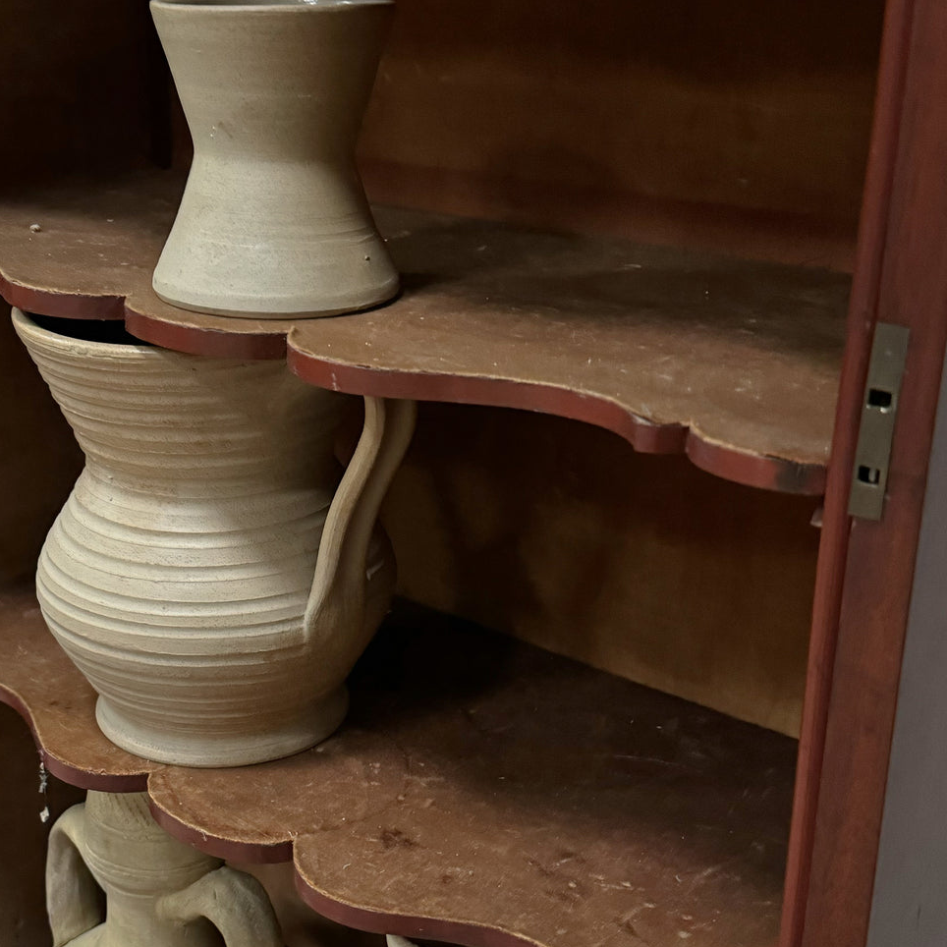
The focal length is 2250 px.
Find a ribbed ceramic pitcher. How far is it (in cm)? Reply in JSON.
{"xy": [211, 544], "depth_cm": 122.4}
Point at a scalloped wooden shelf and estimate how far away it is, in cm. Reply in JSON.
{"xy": [446, 320], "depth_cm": 112.5}
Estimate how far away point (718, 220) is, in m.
1.255
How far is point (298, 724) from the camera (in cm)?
129.4
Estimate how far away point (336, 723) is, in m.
1.322
